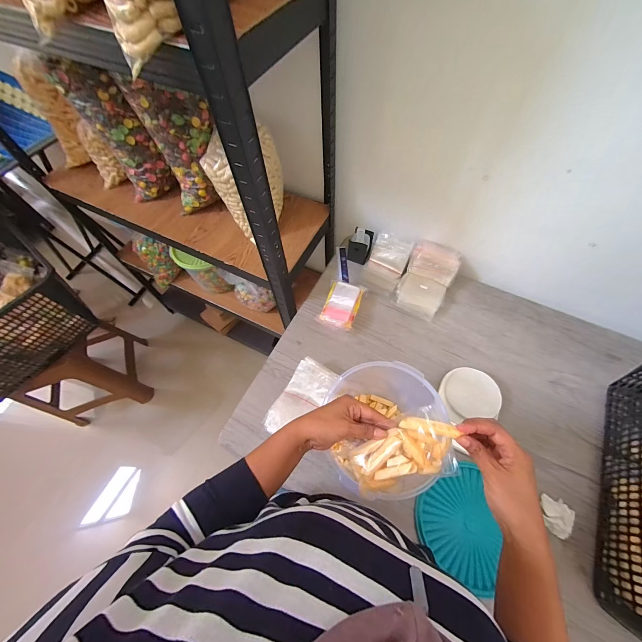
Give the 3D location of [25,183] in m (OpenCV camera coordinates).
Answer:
(-1.998, -0.928, 1.956)

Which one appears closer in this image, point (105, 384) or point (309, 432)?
point (309, 432)

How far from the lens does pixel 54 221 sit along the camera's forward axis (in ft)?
6.937

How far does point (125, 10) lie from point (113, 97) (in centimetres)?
47.0

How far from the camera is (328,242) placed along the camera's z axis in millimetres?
955

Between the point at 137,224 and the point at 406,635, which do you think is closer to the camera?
the point at 406,635

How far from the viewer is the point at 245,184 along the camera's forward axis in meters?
0.466

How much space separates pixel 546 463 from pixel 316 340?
0.561 meters

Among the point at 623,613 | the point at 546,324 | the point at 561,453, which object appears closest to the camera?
the point at 623,613

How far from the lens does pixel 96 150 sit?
0.808 metres

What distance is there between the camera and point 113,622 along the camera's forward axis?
0.177m

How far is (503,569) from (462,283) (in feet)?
2.119

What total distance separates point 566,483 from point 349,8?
966mm

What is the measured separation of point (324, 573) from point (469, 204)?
714 mm

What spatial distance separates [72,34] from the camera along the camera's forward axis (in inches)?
14.90

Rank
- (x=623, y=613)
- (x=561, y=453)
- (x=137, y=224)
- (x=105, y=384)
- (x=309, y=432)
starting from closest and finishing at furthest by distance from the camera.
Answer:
(x=309, y=432) → (x=623, y=613) → (x=561, y=453) → (x=137, y=224) → (x=105, y=384)

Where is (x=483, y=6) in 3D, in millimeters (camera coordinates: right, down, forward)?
(247, -478, 439)

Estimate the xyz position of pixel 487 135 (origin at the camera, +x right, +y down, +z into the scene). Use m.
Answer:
(0.311, -0.348, 0.541)

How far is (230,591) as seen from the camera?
19.5cm

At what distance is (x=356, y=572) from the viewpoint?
227 millimetres

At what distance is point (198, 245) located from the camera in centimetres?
79.2

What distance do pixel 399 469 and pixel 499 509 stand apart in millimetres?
116

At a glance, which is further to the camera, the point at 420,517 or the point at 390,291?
the point at 390,291
